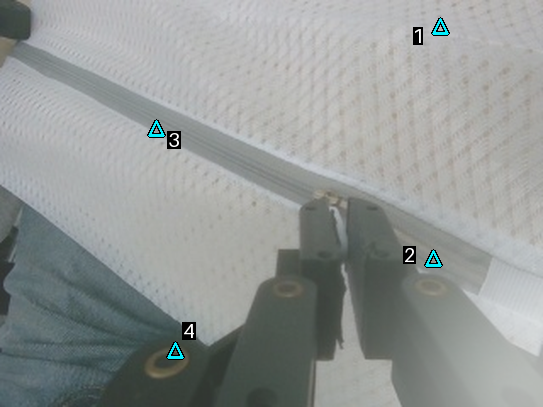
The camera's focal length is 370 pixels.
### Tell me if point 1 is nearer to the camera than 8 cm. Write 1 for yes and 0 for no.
0

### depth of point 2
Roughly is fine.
14 cm

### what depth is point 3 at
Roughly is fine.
23 cm

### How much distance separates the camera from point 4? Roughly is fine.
6 cm

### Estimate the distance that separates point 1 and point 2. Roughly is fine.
10 cm

